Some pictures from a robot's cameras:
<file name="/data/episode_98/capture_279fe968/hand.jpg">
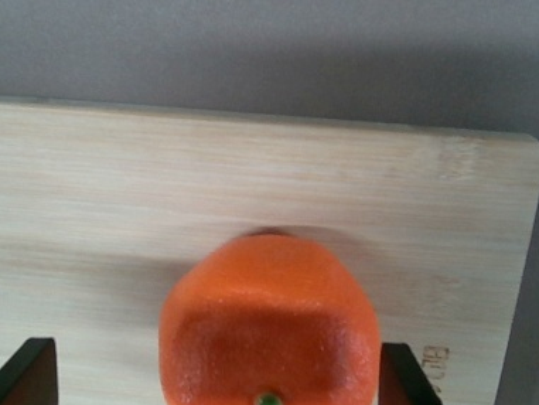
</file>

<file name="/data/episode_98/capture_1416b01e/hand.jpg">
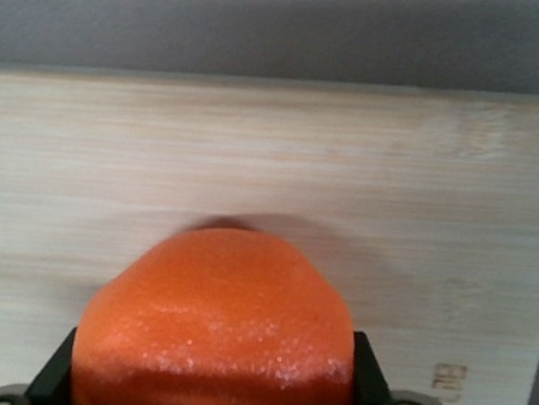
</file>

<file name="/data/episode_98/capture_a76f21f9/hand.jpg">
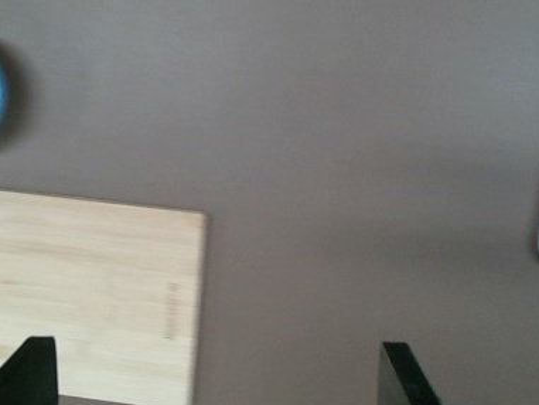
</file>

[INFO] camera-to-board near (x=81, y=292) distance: 63.6 centimetres.
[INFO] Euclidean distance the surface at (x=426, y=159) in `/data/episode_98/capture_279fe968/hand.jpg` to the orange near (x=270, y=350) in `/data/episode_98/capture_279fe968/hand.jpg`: 8.8 centimetres.
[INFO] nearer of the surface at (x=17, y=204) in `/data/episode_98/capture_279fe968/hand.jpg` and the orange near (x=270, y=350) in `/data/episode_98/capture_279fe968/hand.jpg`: The orange near (x=270, y=350) in `/data/episode_98/capture_279fe968/hand.jpg`.
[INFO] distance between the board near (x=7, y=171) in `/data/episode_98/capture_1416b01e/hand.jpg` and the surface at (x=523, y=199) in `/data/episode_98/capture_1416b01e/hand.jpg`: 15.0 centimetres.
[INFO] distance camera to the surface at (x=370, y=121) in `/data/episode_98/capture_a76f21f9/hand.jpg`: 60.2 centimetres.
